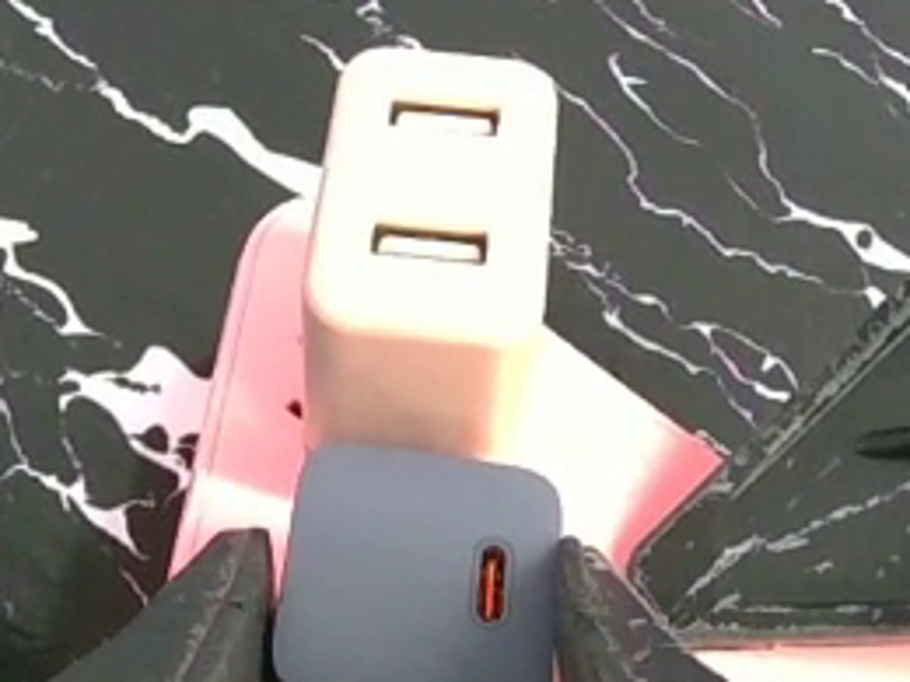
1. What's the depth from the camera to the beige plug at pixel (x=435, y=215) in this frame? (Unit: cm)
The depth is 14.7 centimeters.
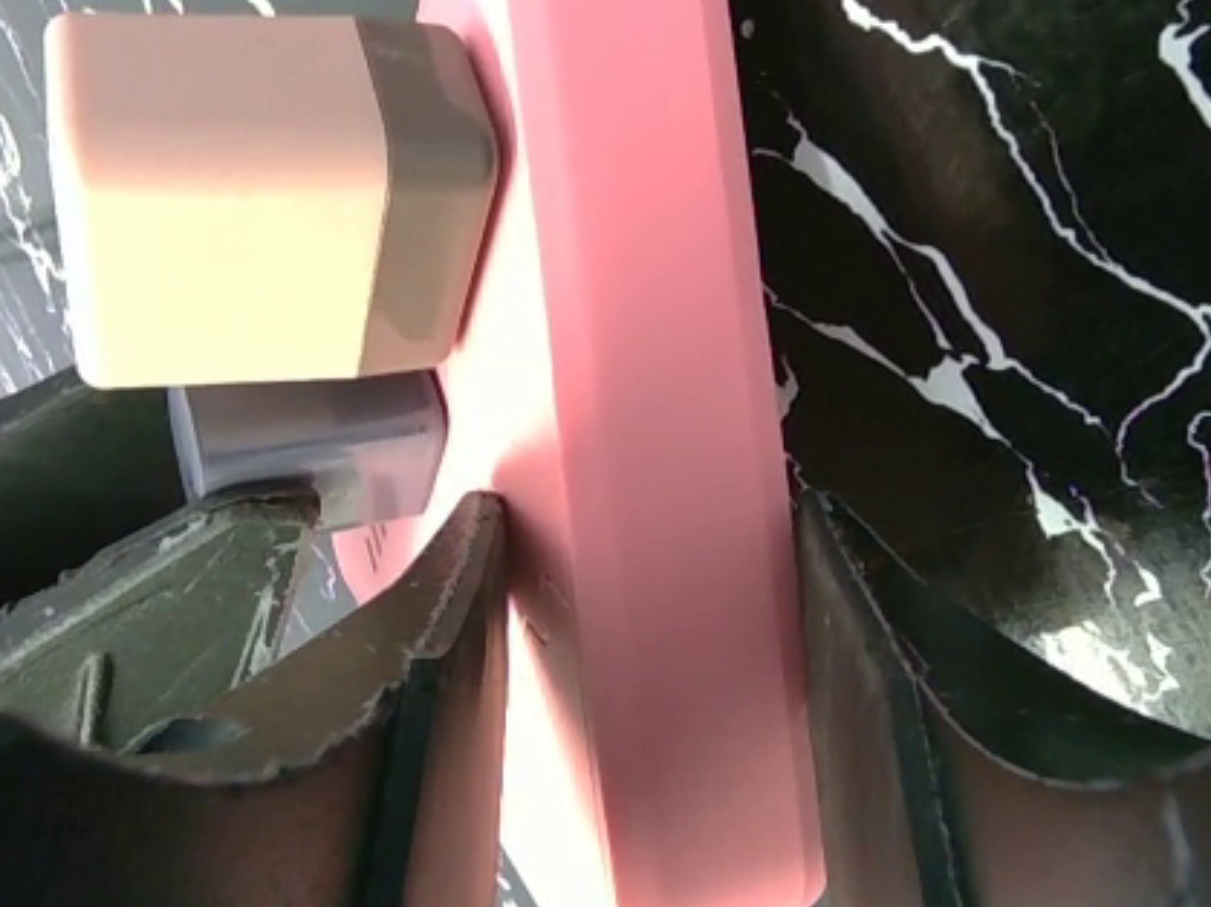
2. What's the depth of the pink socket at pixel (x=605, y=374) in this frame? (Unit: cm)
The depth is 12.7 centimeters.
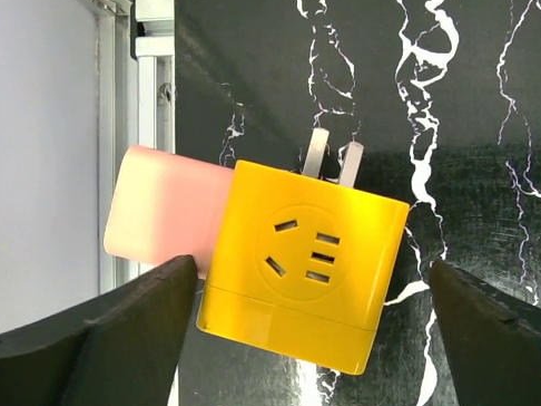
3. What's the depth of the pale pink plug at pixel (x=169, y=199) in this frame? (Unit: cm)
The depth is 15.5 centimeters.
